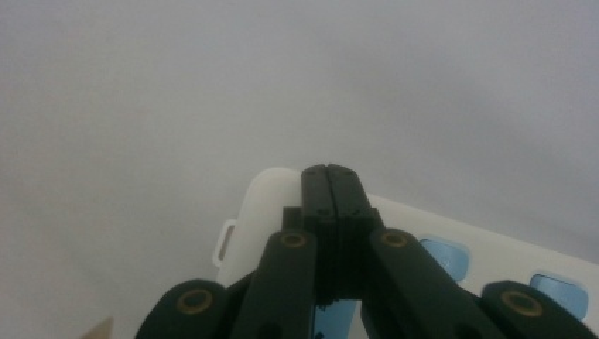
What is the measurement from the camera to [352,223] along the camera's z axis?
0.256 feet

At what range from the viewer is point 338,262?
0.079 m

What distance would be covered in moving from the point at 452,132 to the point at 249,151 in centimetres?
10.1

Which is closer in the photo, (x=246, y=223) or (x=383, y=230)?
(x=383, y=230)

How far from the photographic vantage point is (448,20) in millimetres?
163

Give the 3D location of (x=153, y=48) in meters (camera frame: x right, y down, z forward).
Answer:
(-0.075, -0.062, 0.157)

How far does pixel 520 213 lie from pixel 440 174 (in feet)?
0.138

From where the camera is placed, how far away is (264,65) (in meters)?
0.156

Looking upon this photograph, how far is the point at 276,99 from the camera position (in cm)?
15.3

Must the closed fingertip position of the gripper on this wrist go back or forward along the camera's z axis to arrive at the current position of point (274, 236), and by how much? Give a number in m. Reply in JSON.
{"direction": "back", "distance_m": 0.038}

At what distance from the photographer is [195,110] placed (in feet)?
0.496

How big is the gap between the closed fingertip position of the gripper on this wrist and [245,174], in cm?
4.8

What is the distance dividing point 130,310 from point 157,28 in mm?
137

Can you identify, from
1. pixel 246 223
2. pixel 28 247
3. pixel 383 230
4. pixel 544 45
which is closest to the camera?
pixel 383 230

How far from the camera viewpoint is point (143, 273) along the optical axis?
0.136 m

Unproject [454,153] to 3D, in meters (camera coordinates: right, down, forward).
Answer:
(0.076, -0.008, 0.150)

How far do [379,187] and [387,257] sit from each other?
84 millimetres

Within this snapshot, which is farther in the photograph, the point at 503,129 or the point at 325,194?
the point at 503,129

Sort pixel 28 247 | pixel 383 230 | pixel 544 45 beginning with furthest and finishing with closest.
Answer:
pixel 544 45, pixel 28 247, pixel 383 230

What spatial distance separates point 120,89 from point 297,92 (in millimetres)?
88

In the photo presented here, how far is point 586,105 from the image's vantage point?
15.6 cm

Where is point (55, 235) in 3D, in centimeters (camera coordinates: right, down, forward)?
(-11.1, 3.0, 13.9)

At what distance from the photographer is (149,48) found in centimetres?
15.7

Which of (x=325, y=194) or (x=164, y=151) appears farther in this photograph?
(x=164, y=151)

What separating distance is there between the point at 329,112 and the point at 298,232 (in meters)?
0.090

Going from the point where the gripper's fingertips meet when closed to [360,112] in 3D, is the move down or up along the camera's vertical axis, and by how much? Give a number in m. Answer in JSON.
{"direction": "up", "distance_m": 0.035}

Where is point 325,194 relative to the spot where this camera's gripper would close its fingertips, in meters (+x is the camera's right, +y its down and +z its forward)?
(-0.001, 0.001, -0.024)
